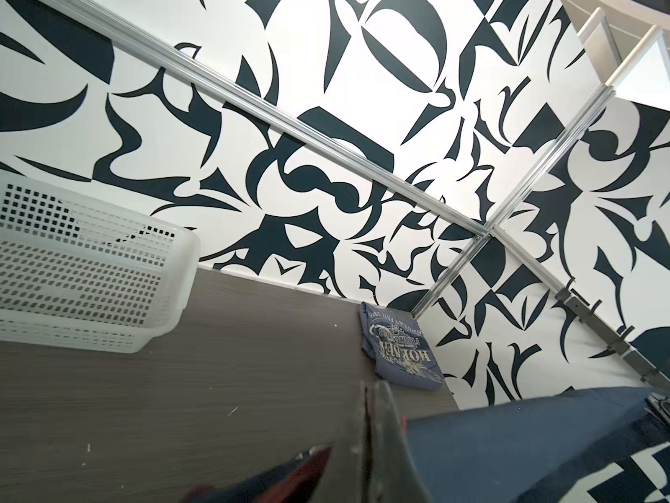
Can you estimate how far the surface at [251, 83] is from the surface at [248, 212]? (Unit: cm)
27.7 centimeters.

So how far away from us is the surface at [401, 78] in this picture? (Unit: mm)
615 millimeters.

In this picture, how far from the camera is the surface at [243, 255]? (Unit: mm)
798 millimeters.

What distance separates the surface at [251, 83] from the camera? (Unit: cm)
56.2 centimeters.

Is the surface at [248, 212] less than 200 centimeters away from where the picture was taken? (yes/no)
Yes.

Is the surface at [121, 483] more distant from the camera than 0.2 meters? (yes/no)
Yes.

